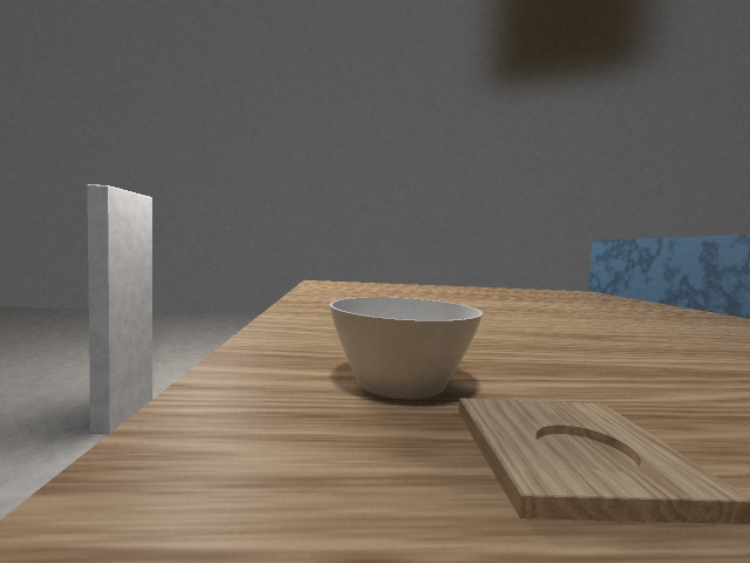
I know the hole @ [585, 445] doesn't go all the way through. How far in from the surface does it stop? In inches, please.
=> 0.2
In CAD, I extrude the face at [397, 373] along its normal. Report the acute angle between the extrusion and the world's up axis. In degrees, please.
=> 66
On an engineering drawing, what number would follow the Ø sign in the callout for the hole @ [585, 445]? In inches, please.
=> 1.8
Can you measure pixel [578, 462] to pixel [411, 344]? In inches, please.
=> 4.2
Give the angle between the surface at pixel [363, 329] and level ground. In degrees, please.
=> 73
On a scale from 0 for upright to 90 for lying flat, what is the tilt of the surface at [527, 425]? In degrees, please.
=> 90
